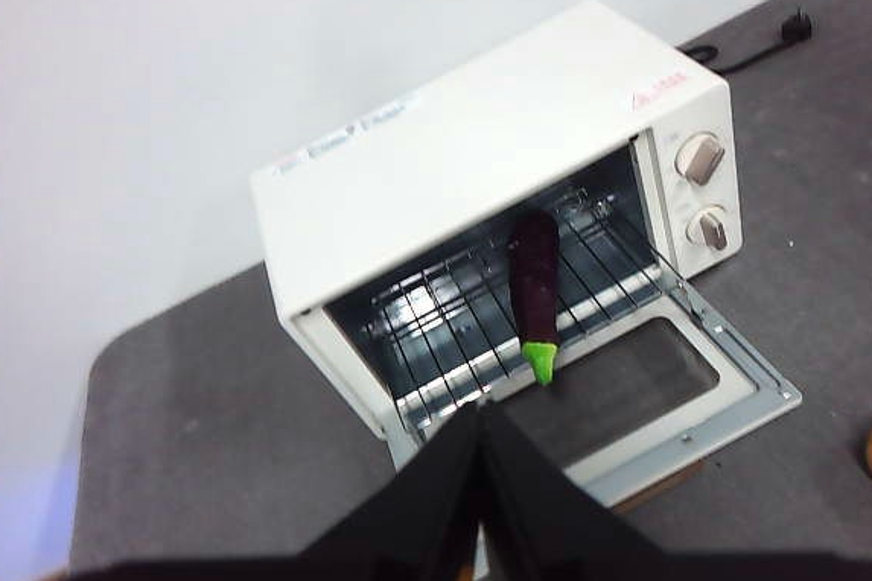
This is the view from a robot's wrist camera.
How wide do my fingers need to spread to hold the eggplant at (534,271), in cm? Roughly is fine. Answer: 4
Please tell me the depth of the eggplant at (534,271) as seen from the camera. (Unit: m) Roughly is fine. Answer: 0.55
